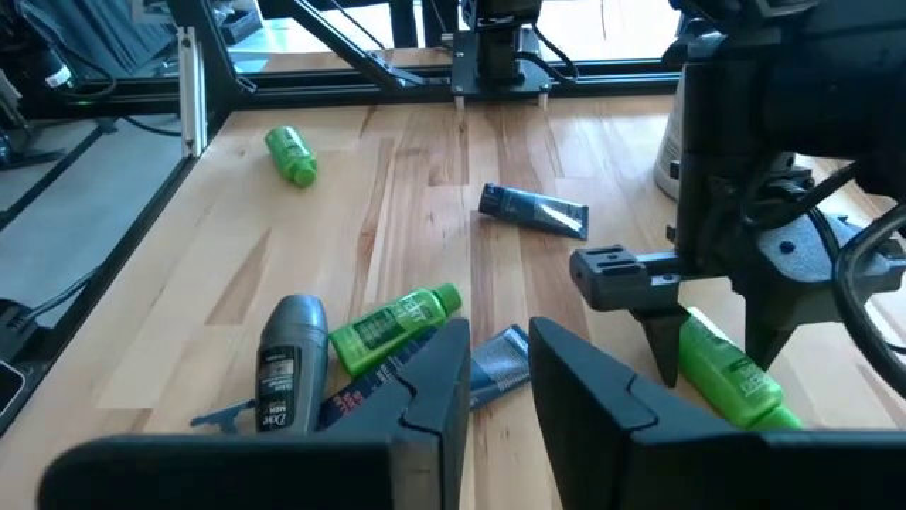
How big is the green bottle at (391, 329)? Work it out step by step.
Actual size ≈ 9.7 cm
Edge pixels: (339, 356), (459, 296)
Size in pixels = sqrt((459 - 339)^2 + (356 - 296)^2) = 134 px
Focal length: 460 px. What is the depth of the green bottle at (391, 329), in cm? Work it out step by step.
Depth = focal length * actual size / size in pixels = 460 * 9.7 / 134 = 33.3 cm
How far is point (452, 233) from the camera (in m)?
0.424
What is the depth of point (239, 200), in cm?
46.9
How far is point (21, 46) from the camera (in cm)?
54.8
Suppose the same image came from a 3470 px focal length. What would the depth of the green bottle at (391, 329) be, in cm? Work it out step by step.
Depth = focal length * actual size / size in pixels = 3470 * 9.7 / 134 = 251.2 cm
